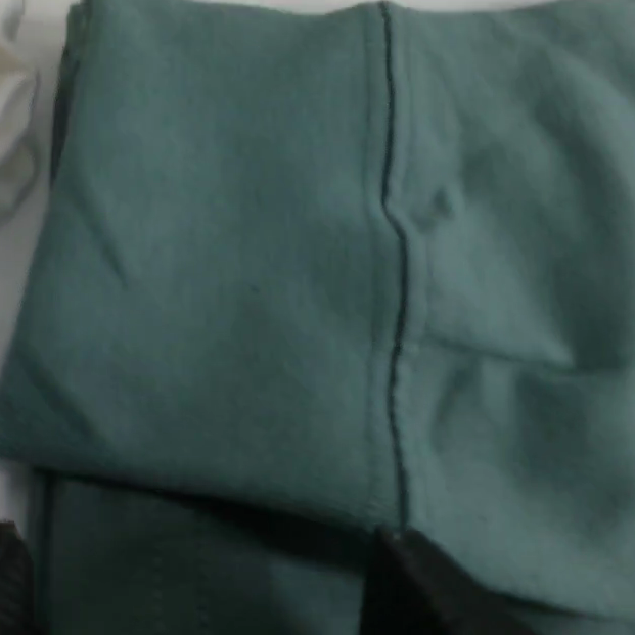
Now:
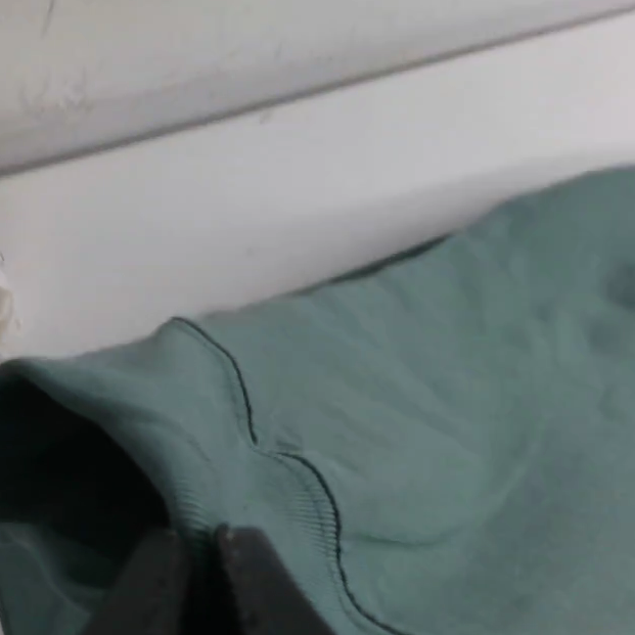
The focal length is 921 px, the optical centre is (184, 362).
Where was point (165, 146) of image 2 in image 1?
out of view
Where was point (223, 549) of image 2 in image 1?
on the gripper
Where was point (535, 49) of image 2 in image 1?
out of view
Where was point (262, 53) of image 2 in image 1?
out of view
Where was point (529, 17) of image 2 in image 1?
out of view
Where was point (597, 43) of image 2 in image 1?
out of view
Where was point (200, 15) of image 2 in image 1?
out of view
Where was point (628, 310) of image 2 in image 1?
out of view
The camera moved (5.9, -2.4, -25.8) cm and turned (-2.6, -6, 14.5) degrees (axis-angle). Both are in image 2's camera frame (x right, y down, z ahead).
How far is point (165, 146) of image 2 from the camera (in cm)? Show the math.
Same point in image 1: out of view, so can't triangulate
Depth ≈ 45.0 cm
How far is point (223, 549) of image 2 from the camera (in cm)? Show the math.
Same point in image 1: it moves with the camera, so can't triangulate
Depth ≈ 10.6 cm
